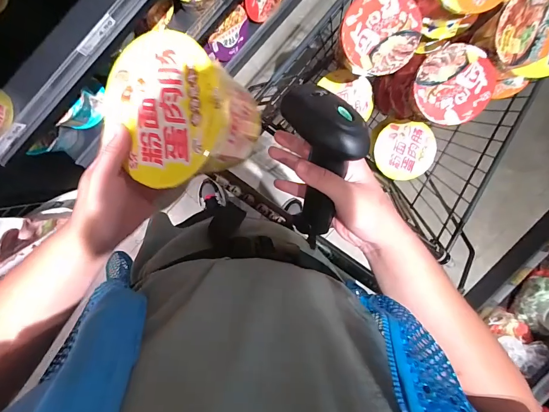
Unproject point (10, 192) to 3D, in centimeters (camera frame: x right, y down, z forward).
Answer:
(-56.2, -2.8, 66.3)

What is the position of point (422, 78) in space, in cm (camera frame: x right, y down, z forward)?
(26.0, -22.4, 54.9)

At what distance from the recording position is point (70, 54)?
1.944 feet

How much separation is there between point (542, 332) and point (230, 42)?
1.534m

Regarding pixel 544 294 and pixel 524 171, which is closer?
pixel 544 294

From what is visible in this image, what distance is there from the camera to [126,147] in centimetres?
32.7

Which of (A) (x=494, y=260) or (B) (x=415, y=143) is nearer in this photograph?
(B) (x=415, y=143)

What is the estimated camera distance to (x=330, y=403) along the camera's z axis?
0.191 meters

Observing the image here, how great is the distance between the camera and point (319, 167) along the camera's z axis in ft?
0.998

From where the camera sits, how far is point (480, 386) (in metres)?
0.302

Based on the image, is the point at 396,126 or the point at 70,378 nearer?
the point at 70,378

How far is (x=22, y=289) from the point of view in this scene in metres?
0.292

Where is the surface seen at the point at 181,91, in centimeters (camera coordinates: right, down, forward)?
(-8.8, -10.8, 29.3)

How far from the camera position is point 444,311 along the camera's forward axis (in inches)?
12.56

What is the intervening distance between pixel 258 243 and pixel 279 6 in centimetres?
110.4

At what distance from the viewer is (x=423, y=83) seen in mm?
548

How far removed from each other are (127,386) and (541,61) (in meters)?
0.698

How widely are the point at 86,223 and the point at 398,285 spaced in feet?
1.063

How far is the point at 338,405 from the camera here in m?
0.191

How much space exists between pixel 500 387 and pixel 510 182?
4.678 ft

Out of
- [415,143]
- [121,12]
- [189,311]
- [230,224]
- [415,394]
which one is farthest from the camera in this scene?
[415,143]

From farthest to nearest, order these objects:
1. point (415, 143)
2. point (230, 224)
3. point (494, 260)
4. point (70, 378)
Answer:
point (494, 260) → point (415, 143) → point (230, 224) → point (70, 378)

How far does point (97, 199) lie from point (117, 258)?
8.74 inches
